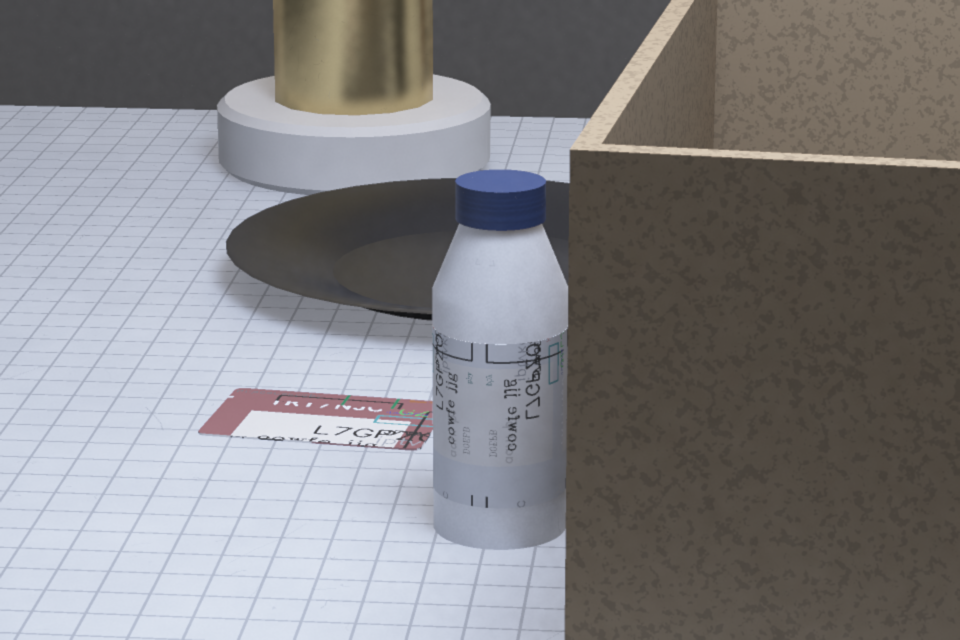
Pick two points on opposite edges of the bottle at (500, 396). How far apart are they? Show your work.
Actual span ≈ 12.8 cm
Opposite edges: (500, 169), (500, 549)
Span in the image = 549 - 169 = 380 px
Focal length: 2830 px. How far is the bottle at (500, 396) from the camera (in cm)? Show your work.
Distance from the camera = focal length × actual span / span in the image = 2830 × 12.8 / 380 = 95.3 cm
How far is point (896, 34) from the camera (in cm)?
104.8
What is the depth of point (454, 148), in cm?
139.8
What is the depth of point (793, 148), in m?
1.068
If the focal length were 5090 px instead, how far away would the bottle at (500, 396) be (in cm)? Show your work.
Distance from the camera = focal length × actual span / span in the image = 5090 × 12.8 / 380 = 171.5 cm
